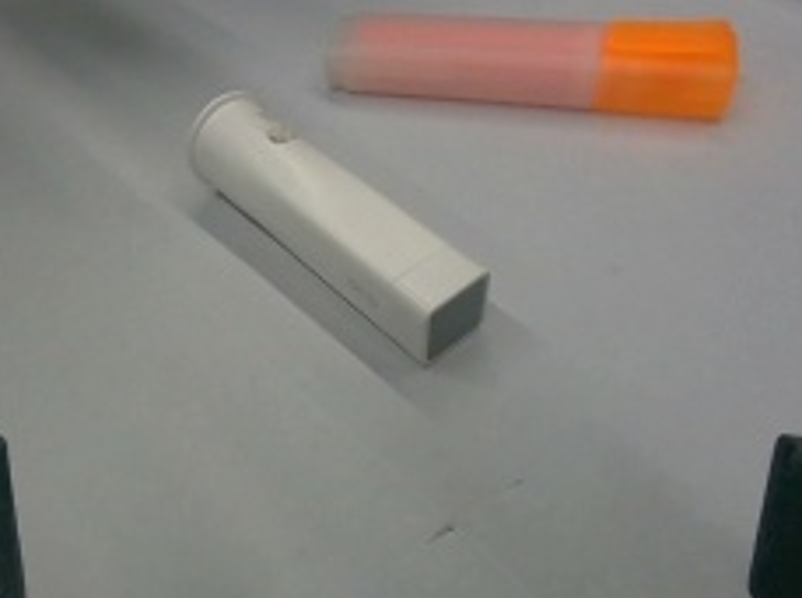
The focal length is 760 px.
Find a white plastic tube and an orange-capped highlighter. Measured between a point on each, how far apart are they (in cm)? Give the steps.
White plastic tube: at (393, 267), depth ≈ 16.6 cm
Orange-capped highlighter: at (646, 68), depth ≈ 20.6 cm
Offset across the image ≈ 9.6 cm
Depth offset = 20.6 − 16.6 = 4.0 cm
Straight-line distance = √(offset across the image² + depth offset²) = √(9.6² + 4.0²) = 10.4 cm
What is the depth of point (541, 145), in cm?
21.4
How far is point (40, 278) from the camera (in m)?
0.207
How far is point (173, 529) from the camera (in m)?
0.160
